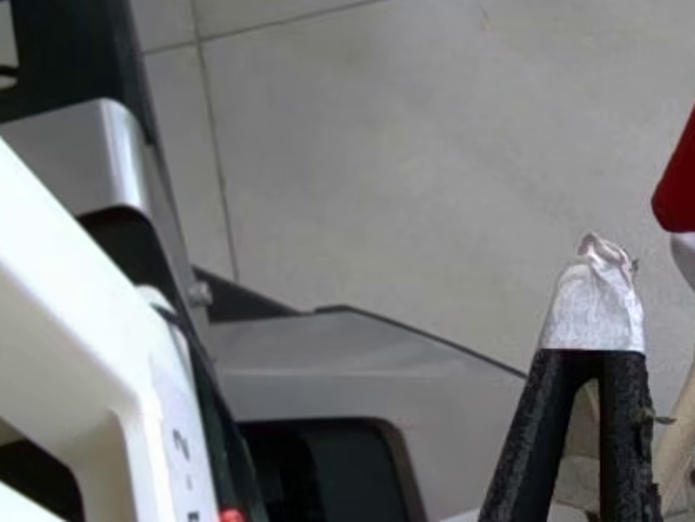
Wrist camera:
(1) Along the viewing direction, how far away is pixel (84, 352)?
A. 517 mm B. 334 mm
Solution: B. 334 mm
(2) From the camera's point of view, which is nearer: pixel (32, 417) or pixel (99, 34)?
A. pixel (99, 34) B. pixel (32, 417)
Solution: B. pixel (32, 417)
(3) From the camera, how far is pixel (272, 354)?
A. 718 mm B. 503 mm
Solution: A. 718 mm
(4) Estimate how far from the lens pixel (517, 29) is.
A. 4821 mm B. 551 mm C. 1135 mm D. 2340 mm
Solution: C. 1135 mm
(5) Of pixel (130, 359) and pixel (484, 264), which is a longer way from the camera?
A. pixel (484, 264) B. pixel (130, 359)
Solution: A. pixel (484, 264)
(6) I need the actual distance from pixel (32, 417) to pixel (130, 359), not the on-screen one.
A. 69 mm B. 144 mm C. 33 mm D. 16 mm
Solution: C. 33 mm
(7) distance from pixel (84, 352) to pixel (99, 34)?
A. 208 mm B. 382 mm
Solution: A. 208 mm
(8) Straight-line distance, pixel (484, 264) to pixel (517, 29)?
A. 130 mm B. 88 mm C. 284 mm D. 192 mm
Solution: C. 284 mm
